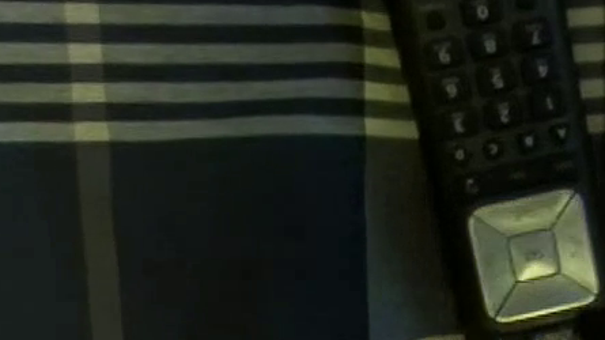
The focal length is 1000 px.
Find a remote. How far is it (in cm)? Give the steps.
Location: (500, 167)
Edges: (432, 190), (590, 154)
Size in pixels = sqrt((590 - 432)**2 + (190 - 154)**2) = 162 px
True size ~ 4.6 cm
Depth = focal length * true size / size in pixels = 1000 * 4.6 / 162 = 28.4 cm
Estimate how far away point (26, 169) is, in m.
0.278
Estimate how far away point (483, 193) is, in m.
0.283
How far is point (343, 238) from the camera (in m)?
0.292
